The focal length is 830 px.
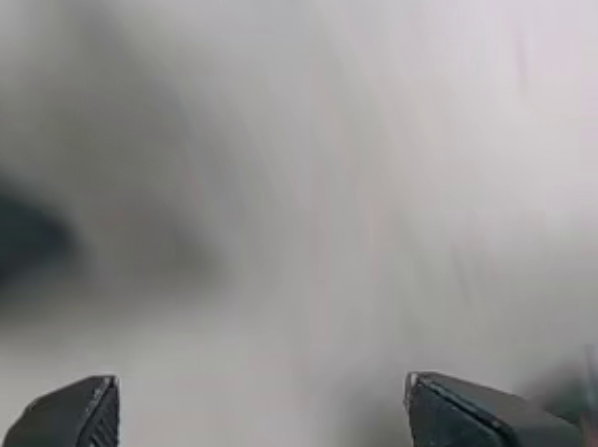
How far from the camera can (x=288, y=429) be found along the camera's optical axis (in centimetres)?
15.8

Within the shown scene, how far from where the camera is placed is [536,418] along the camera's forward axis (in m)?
0.083

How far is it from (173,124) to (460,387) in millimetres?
108

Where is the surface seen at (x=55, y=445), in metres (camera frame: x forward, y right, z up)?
(0.073, -0.022, -0.021)

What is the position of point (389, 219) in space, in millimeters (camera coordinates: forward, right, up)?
(175, 18, 0)

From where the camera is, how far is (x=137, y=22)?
7.74 inches

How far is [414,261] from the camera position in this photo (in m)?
0.171

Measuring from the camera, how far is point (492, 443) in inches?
3.11

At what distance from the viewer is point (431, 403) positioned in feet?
0.316

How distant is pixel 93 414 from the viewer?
83 mm

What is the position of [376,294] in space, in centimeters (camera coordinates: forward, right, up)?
(16.9, 1.5, -1.5)

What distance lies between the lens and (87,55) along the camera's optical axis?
19.4 centimetres

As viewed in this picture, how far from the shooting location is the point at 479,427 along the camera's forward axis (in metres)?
0.082
